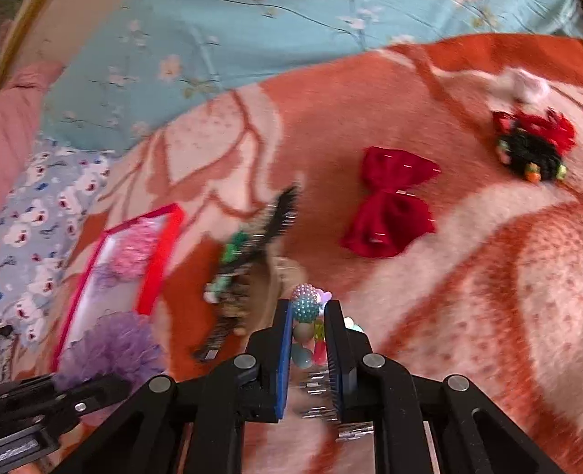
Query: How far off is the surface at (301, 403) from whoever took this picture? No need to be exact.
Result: About 17 centimetres from the camera.
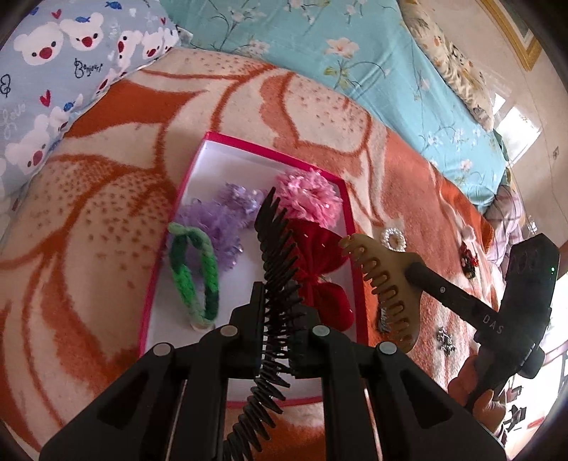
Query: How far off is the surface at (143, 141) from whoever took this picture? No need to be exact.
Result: About 23 centimetres from the camera.
